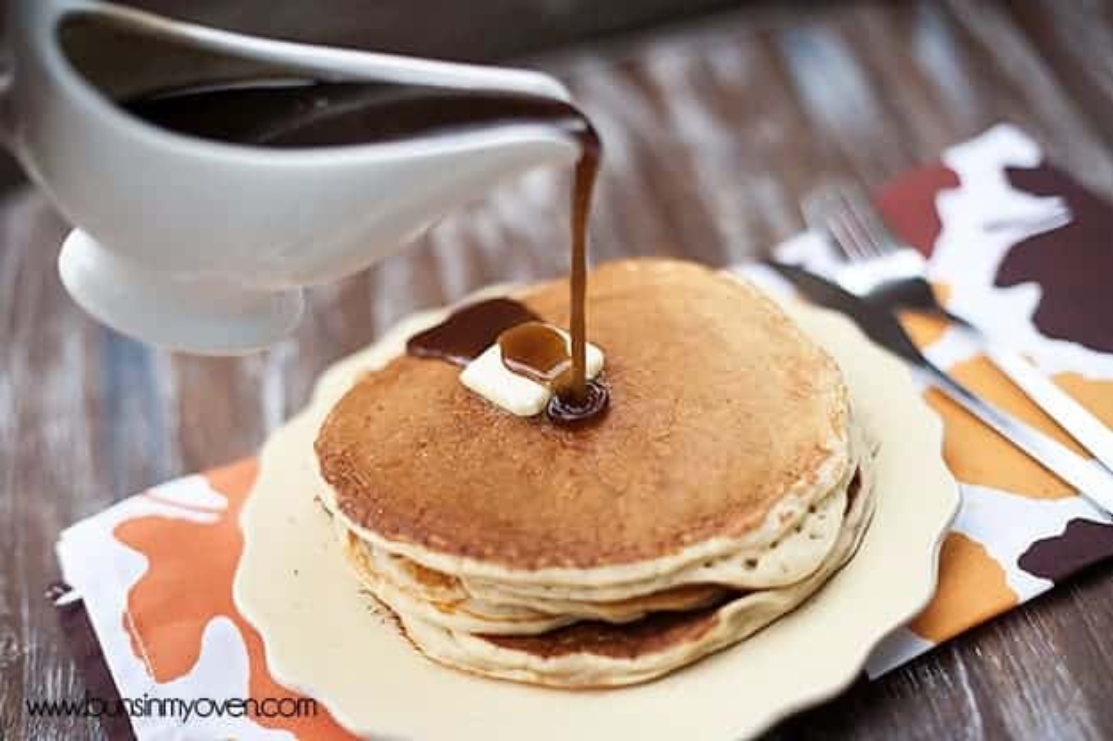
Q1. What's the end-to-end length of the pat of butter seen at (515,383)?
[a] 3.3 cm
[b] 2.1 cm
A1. a

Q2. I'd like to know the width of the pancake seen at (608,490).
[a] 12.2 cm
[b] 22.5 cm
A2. a

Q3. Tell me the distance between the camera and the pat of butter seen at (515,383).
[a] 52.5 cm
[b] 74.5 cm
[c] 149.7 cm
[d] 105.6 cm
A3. a

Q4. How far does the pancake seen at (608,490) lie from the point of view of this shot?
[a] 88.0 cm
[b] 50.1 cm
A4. b

